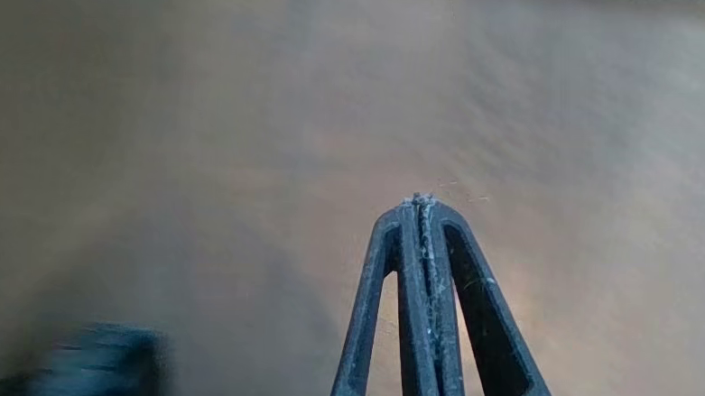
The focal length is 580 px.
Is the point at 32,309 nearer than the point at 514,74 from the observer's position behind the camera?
No

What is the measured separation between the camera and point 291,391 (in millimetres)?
563

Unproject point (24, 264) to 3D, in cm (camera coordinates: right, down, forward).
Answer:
(-33.6, 6.9, 60.0)

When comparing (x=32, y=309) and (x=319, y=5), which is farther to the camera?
(x=32, y=309)

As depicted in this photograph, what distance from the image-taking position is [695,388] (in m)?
0.455

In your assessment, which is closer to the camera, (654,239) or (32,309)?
(654,239)

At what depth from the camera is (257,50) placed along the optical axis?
468 mm

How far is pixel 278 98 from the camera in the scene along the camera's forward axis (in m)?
0.476

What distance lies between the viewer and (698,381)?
0.453 m

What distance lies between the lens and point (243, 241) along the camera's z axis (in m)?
0.525

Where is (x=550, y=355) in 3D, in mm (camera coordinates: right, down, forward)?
(168, 135, 479)

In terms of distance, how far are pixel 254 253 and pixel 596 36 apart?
0.327m

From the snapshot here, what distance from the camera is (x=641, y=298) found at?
17.53 inches

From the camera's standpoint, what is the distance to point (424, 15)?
42.7 cm

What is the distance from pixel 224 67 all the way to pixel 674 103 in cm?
33.8

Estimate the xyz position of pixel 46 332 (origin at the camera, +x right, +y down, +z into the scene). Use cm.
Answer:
(-32.8, 14.5, 62.2)

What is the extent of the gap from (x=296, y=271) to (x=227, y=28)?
0.211m

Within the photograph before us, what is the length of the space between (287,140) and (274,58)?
0.213 ft

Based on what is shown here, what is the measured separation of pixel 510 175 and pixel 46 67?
40.7 cm

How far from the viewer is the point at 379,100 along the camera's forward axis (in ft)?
1.494
